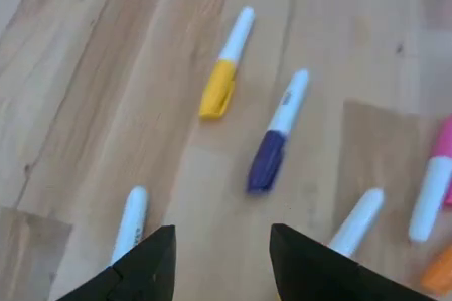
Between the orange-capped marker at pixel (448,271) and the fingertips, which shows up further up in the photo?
The fingertips
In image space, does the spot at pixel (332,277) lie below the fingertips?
Yes
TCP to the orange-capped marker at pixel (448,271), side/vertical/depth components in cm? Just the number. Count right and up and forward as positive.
11.4, -3.9, 3.9
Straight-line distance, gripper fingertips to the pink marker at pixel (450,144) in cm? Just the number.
15.7
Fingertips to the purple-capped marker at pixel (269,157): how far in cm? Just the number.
7.8
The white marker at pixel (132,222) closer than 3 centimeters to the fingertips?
No
